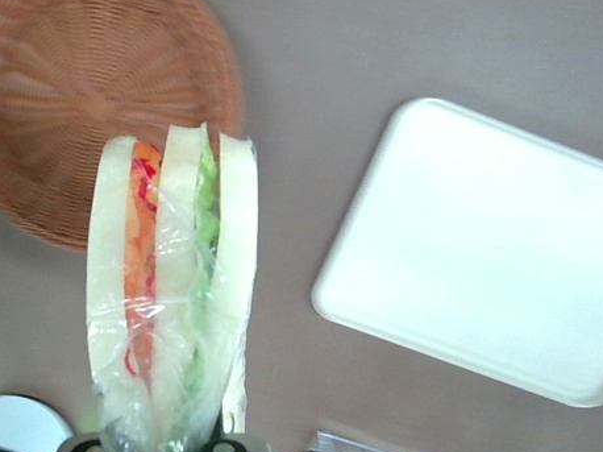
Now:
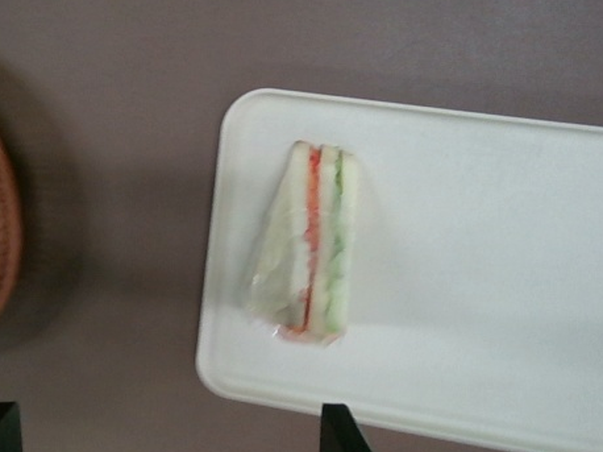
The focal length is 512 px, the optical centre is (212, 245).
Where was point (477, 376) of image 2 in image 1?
[510, 333]
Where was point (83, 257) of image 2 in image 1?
hidden
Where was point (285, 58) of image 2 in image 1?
[453, 80]
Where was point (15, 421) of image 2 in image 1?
on the gripper
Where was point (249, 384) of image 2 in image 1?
[347, 314]
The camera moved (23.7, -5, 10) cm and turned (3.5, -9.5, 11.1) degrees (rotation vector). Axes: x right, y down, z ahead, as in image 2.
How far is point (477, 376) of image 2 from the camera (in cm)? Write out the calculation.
In image 1: (510, 333)
Lens distortion: small
Without the rotation = (510, 333) rotated by (-3.5, 9.5, -11.1) degrees = (657, 302)
Disparity in x = 657 - 477 = 180 px
Pixels from centre = 657 - 212 = 445 px
Depth = (focal length * move right - pixels from centre * move ahead) / disparity = (512 * 23.7 - 445 * 10) / 180 = (12134.4 - 4450) / 180 = 7684.4 / 180 = 42.7 cm
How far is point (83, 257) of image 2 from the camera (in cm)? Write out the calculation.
In image 1: hidden, so can't triangulate
Estimated depth ~ 45.2 cm
